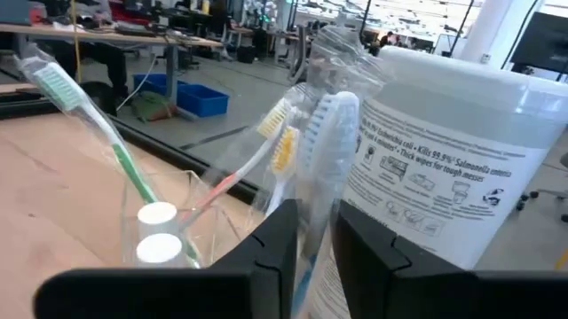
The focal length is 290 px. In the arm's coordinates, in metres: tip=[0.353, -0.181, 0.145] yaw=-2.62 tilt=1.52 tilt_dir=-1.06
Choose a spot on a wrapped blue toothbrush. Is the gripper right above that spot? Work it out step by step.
Wrapped blue toothbrush: at (327, 133)
Going straight down, the gripper lands at: (312, 209)
Offset right in the image ~ -0.001 m
Offset up in the image ~ -0.003 m
Image right, in the arm's axes = (cos(yaw), sin(yaw)) = (cos(-2.62), sin(-2.62)) = (-0.867, -0.498)
Image up, in the arm's axes = (-sin(yaw), cos(yaw)) = (0.498, -0.867)
Move = offset right * image right + offset up * image up = -0.001 * (-0.867, -0.498) + (-0.003) * (0.498, -0.867) = (-0.001, 0.003) m
Goal = tip + move = (0.353, -0.181) + (-0.001, 0.003) = (0.352, -0.178) m
Distance to move = sqrt((-0.001)**2 + 0.003**2) = 0.003 m
Lined up (within 0.02 m)? 0.003 < 0.02, so yes
